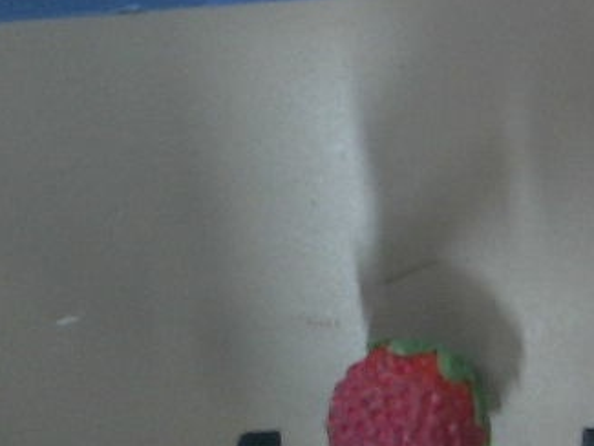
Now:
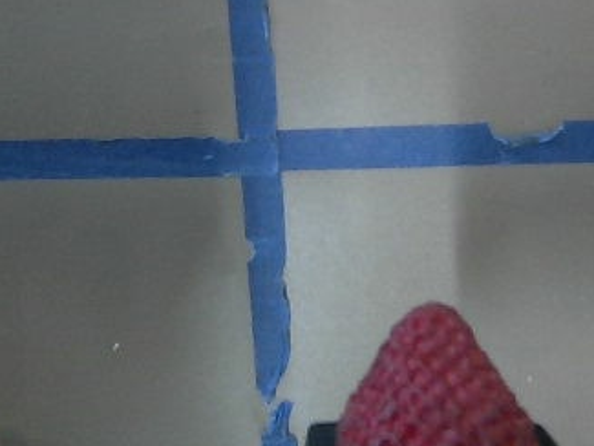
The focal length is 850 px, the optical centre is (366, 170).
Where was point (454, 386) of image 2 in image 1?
moved
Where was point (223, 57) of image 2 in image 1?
out of view
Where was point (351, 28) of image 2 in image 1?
out of view
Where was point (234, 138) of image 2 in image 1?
out of view
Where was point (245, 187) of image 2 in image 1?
out of view
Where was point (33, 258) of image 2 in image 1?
out of view
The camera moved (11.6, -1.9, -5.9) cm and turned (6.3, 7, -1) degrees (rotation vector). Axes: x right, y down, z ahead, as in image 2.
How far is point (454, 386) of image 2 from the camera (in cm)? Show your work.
Match in image 1: it moved, so can't triangulate
Estimated depth ≈ 14.3 cm
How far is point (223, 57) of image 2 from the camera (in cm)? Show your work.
Match in image 1: out of view, so can't triangulate
Estimated depth ≈ 19.5 cm
